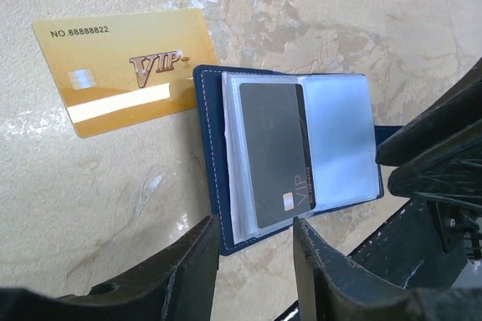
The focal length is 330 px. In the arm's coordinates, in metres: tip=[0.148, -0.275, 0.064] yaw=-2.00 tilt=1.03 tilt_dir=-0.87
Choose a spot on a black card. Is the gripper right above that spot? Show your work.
Black card: pixel (272, 107)
Where the gripper would land: (204, 215)
Offset right in the picture ≈ 0.034 m
Offset up in the picture ≈ 0.065 m
Picture right, in the arm's axes = (cos(yaw), sin(yaw)) = (cos(-2.00), sin(-2.00)) = (-0.416, -0.909)
Picture up, in the arm's axes = (-sin(yaw), cos(yaw)) = (0.909, -0.416)
Move = offset right × picture right + offset up × picture up = 0.034 × (-0.416, -0.909) + 0.065 × (0.909, -0.416) = (0.045, -0.058) m
Goal = tip + move = (0.148, -0.275) + (0.045, -0.058) = (0.193, -0.333) m
Length of the move = √(0.045² + (-0.058)²) = 0.073 m
Lined up (within 0.02 m)? 0.073 ≥ 0.02, so no
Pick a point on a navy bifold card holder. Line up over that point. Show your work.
Navy bifold card holder: pixel (278, 142)
Where the gripper would land: (204, 215)
Offset right in the picture ≈ 0.039 m
Offset up in the picture ≈ 0.044 m
Picture right, in the arm's axes = (cos(yaw), sin(yaw)) = (cos(-2.00), sin(-2.00)) = (-0.416, -0.909)
Picture up, in the arm's axes = (-sin(yaw), cos(yaw)) = (0.909, -0.416)
Move = offset right × picture right + offset up × picture up = 0.039 × (-0.416, -0.909) + 0.044 × (0.909, -0.416) = (0.024, -0.054) m
Goal = tip + move = (0.148, -0.275) + (0.024, -0.054) = (0.172, -0.329) m
Length of the move = √(0.024² + (-0.054)²) = 0.059 m
Lined up before moving (within 0.02 m)? 0.059 ≥ 0.02, so no
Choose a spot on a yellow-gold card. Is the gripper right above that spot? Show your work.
Yellow-gold card: pixel (121, 68)
Where the gripper would land: (204, 215)
Offset right in the picture ≈ -0.048 m
Offset up in the picture ≈ 0.076 m
Picture right, in the arm's axes = (cos(yaw), sin(yaw)) = (cos(-2.00), sin(-2.00)) = (-0.416, -0.909)
Picture up, in the arm's axes = (-sin(yaw), cos(yaw)) = (0.909, -0.416)
Move = offset right × picture right + offset up × picture up = -0.048 × (-0.416, -0.909) + 0.076 × (0.909, -0.416) = (0.089, 0.012) m
Goal = tip + move = (0.148, -0.275) + (0.089, 0.012) = (0.237, -0.263) m
Length of the move = √(0.089² + 0.012²) = 0.090 m
Lined up (within 0.02 m)? 0.090 ≥ 0.02, so no
